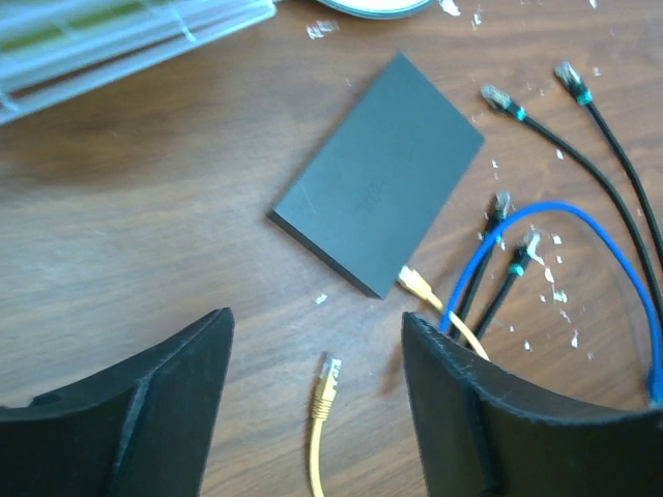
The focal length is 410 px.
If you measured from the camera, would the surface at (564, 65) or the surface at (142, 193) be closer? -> It's the surface at (142, 193).
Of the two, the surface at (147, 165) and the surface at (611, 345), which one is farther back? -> Looks like the surface at (611, 345).
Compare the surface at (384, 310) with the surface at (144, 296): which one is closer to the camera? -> It's the surface at (144, 296).
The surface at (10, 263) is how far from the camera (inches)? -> It's about 9.0 inches away.
